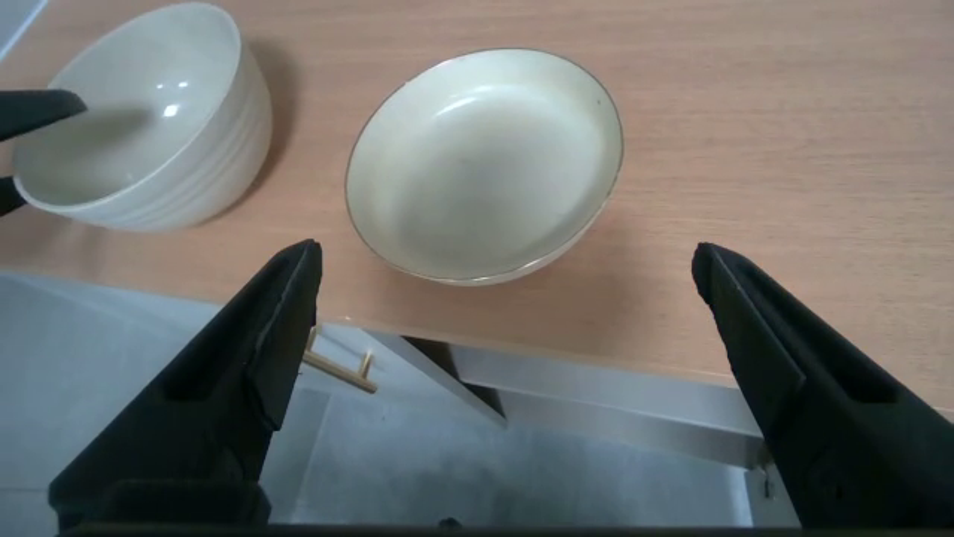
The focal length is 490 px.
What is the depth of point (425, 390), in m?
0.60
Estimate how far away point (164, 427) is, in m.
0.07
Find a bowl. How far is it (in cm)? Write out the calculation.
Location: (485, 163)
Opposite edges: (348, 167), (619, 167)
Span in the image = 619 - 348 = 271 px
Actual span: about 13.3 cm
Depth = focal length * actual span / span in the image = 490 * 13.3 / 271 = 24.0 cm
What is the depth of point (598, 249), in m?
0.22
